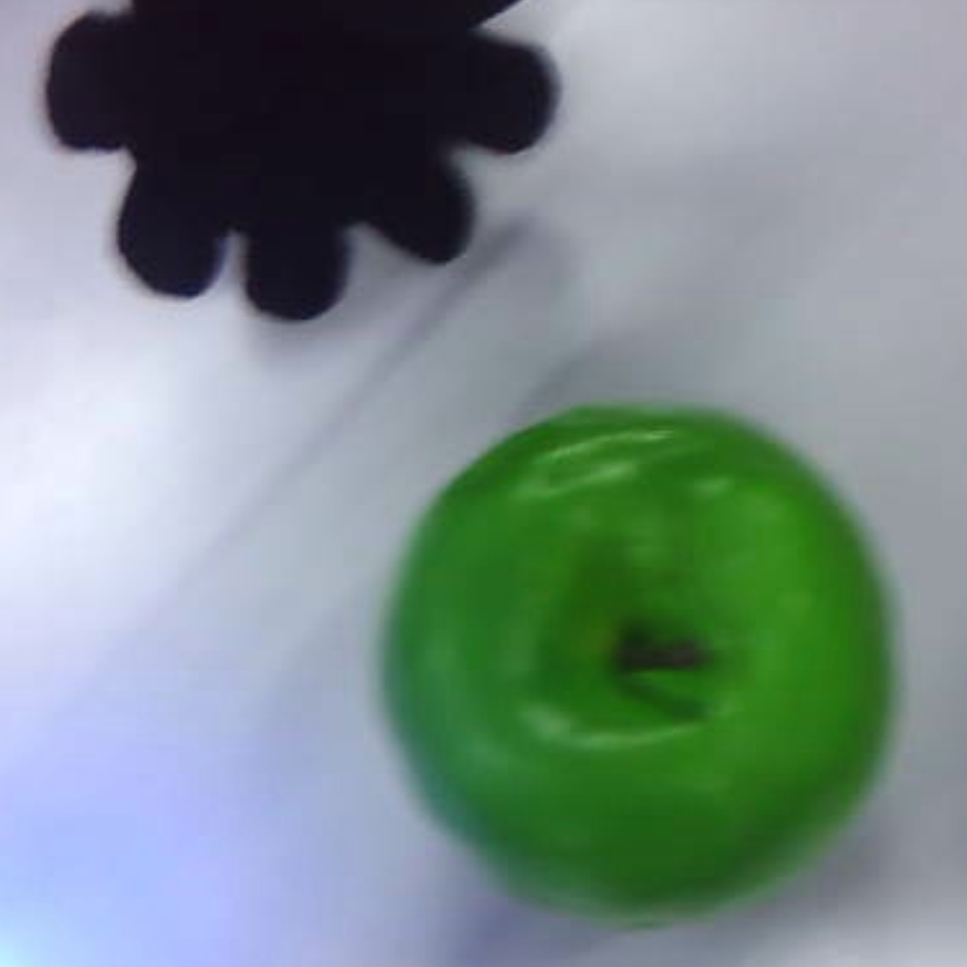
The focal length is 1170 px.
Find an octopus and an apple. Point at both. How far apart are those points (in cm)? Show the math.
Octopus: at (297, 117), depth ~ 21.4 cm
Apple: at (638, 658), depth ~ 16.6 cm
Gap across the image ~ 11.3 cm
Depth gap = 21.4 - 16.6 = 4.8 cm
Distance = sqrt(gap across the image**2 + depth gap**2) = sqrt(11.3**2 + 4.8**2) = 12.3 cm
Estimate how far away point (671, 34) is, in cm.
24.9
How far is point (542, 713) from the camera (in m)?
0.162
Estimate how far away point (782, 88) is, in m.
0.247
